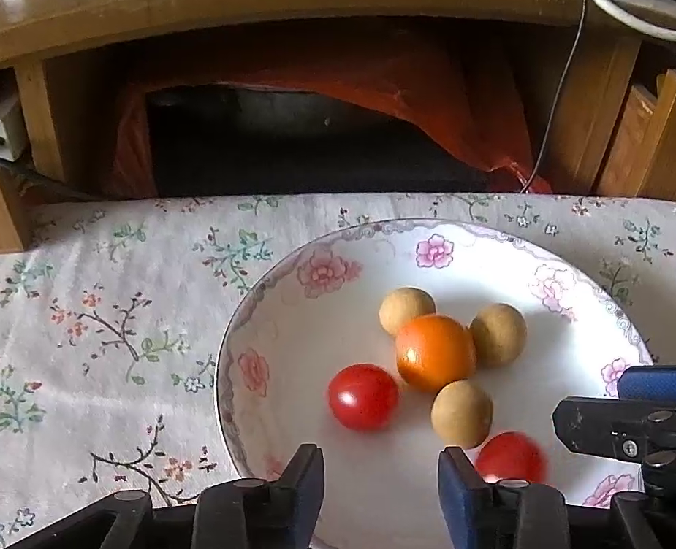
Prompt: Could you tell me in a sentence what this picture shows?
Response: A robot's dark gripper hovers over a white flowery plate holding a few small round red, orange and tan items.

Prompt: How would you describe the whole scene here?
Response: A white plate with pink flowers sits on a cloth printed with small floral sprigs, and a few round red, orange and tan items rest on it. Dark gripper parts reach in from the bottom and right. Behind the plate is a wooden structure with a dark opening and some reddish-orange sheeting.

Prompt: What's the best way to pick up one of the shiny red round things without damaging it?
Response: Grip it gently from both sides.

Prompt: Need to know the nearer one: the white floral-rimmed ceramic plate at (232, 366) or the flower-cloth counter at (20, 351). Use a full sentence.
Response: Of the white floral-rimmed ceramic plate at (232, 366) and the flower-cloth counter at (20, 351), nearest the camera position is the white floral-rimmed ceramic plate.

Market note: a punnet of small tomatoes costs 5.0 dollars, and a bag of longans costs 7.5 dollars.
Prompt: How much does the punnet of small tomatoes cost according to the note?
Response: 5.0 dollars

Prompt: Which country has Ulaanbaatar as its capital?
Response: Ulaanbaatar is the capital of Mongolia.

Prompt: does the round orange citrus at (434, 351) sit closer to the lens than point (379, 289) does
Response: yes

